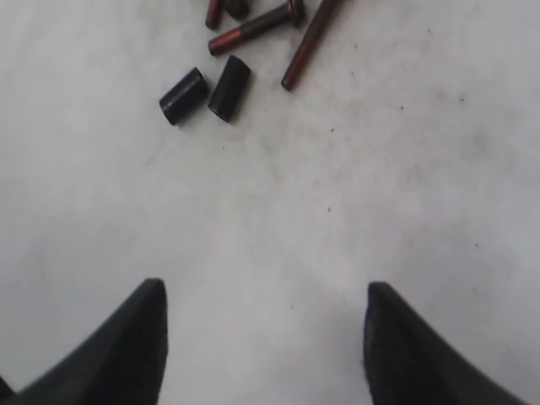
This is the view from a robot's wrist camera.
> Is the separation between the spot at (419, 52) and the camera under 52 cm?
yes
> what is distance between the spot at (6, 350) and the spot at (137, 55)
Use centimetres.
22.6
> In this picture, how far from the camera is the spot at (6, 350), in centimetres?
29.7
